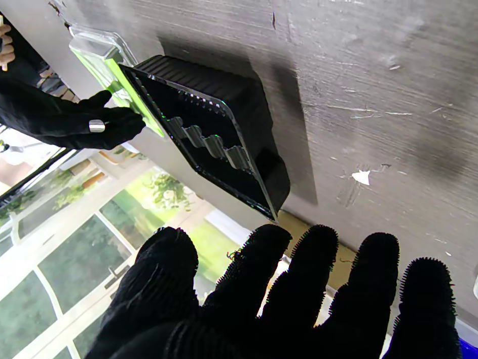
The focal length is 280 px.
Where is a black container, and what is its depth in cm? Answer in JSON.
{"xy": [226, 153], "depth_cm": 23.8}
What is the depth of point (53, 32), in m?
0.471
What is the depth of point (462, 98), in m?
0.108
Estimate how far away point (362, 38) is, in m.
0.118
